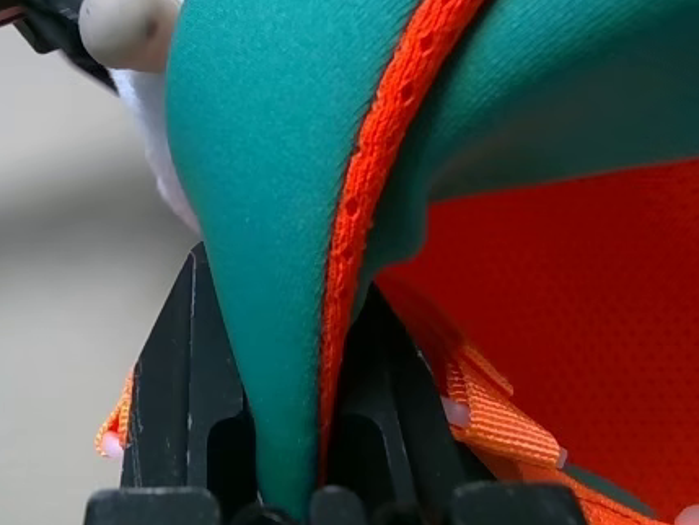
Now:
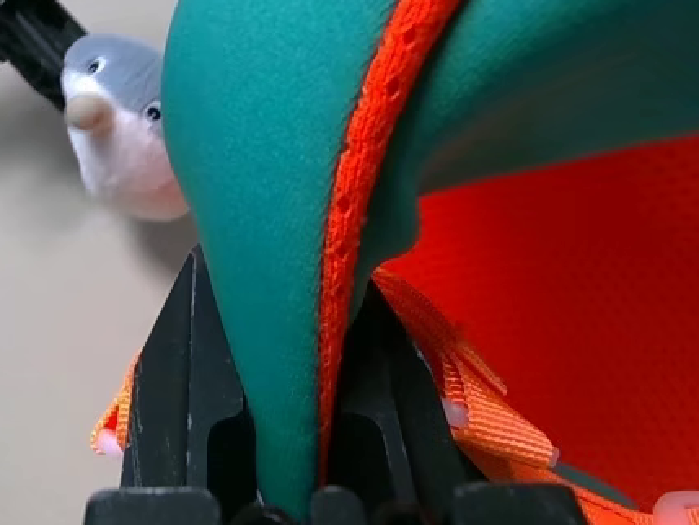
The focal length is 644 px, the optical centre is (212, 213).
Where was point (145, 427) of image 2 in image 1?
on the gripper
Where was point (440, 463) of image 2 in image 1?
on the gripper
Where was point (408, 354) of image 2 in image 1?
on the gripper
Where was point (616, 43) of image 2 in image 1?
on the gripper
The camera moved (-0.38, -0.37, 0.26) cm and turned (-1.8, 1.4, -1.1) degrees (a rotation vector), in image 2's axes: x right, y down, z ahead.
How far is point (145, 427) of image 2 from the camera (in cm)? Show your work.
Match in image 1: it moves with the camera, so can't triangulate
Estimated depth ≈ 7.8 cm
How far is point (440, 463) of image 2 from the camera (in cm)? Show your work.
Match in image 1: it moves with the camera, so can't triangulate
Estimated depth ≈ 7.3 cm
